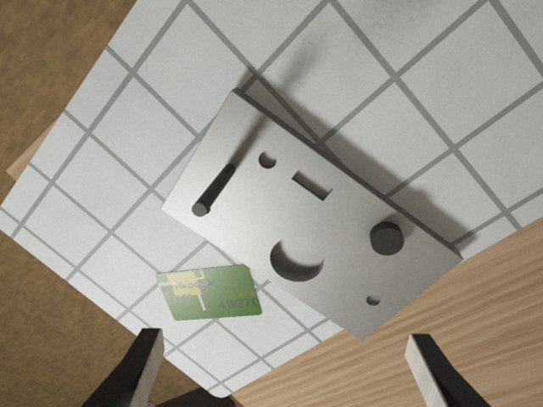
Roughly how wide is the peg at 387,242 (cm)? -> 2.1
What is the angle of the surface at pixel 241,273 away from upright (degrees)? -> 90
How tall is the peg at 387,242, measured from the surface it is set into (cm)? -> 0.9
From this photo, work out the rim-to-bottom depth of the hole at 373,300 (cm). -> 0.4
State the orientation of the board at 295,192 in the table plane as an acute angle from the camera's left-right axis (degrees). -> 34
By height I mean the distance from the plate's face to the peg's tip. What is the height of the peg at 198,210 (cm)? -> 6.3
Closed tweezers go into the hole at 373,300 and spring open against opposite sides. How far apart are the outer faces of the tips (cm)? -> 1.1
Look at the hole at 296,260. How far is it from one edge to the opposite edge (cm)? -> 4.0
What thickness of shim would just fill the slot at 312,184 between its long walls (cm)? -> 1.1
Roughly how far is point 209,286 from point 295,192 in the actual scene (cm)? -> 12.3
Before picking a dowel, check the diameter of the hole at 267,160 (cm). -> 1.2
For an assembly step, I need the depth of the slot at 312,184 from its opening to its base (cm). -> 0.5
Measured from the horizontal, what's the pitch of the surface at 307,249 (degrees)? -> 0
